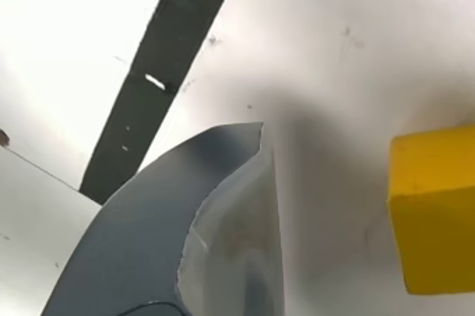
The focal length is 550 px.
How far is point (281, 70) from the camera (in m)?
0.19
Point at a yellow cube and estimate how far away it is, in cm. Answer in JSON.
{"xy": [460, 188], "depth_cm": 15.5}
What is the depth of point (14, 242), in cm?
26.6
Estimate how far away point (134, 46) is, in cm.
19.8
